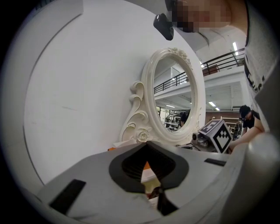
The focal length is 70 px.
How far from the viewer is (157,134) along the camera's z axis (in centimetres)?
31.0

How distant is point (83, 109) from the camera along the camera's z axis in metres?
0.21

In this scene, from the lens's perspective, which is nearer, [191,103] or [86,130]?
[86,130]

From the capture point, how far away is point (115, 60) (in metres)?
0.24

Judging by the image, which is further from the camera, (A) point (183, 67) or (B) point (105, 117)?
(A) point (183, 67)

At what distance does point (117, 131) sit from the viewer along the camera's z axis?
0.855 ft

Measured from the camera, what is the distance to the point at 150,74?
0.28 metres

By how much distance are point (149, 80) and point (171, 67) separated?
0.884 feet

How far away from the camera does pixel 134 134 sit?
26.5 cm

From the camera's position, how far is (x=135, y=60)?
278 millimetres

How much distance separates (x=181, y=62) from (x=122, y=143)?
64.4 cm

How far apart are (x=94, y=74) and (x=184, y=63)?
611mm

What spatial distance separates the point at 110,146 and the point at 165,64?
0.55 m

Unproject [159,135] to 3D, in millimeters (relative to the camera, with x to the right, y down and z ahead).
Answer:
(86, 122, 314)

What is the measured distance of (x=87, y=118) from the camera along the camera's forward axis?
0.22m

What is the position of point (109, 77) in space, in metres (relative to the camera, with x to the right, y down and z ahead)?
(-0.141, -0.143, 0.242)
